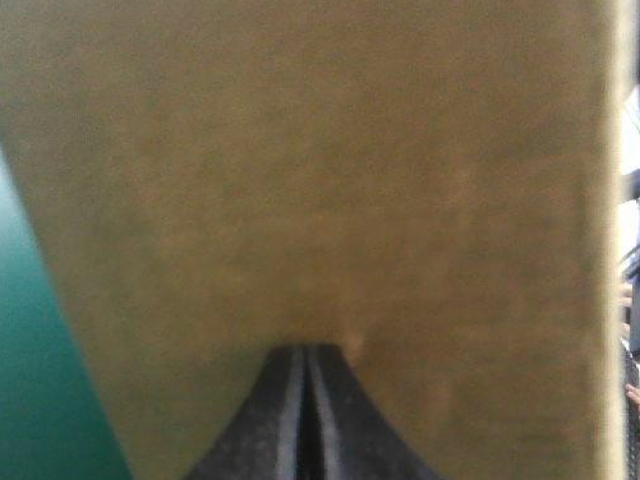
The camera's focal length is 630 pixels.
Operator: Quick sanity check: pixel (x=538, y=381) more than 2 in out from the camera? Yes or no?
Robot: yes
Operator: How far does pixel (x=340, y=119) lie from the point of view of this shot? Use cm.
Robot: Pixel (x=340, y=119) sits about 10.3 cm away.
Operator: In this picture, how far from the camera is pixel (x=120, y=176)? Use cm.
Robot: The depth is 11.9 cm.
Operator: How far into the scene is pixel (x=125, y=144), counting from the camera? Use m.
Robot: It's roughly 0.116 m from the lens.
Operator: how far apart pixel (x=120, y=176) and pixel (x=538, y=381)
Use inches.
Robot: Somewhere around 3.3 in.
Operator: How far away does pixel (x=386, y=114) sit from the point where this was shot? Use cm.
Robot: Estimated at 10.0 cm.
